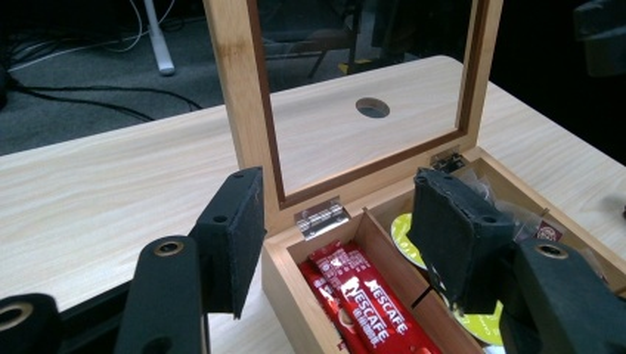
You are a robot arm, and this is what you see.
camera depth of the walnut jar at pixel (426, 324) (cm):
no walnut jar in this image
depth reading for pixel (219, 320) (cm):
24.6
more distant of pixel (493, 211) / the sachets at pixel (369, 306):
sachets at pixel (369, 306)
